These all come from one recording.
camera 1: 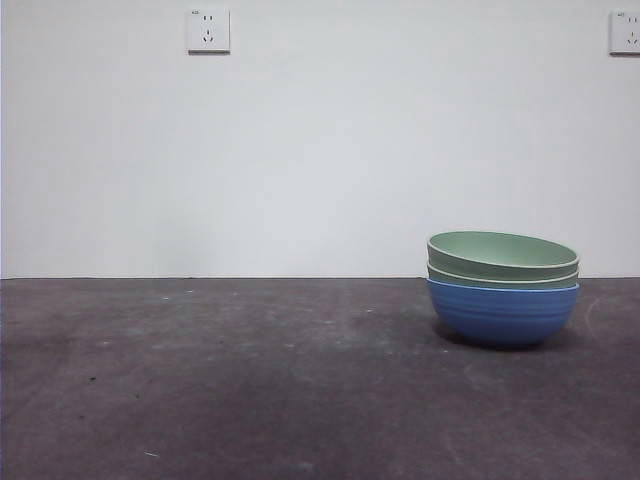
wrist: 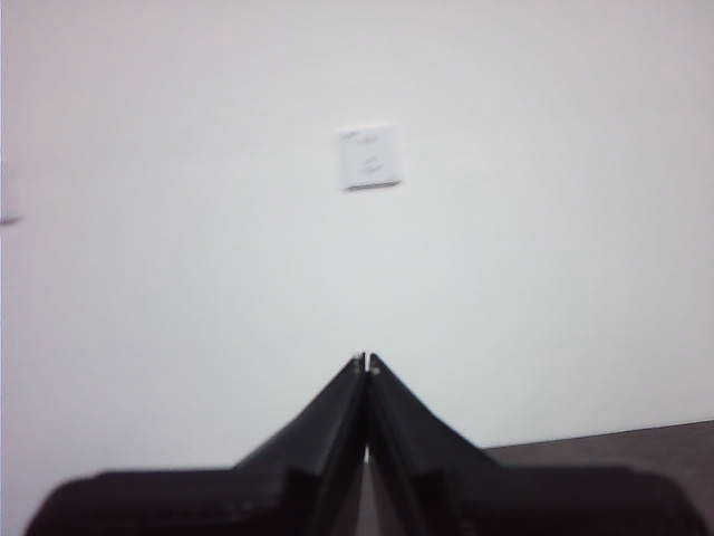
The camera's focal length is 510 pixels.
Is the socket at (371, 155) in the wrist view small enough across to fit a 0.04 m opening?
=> no
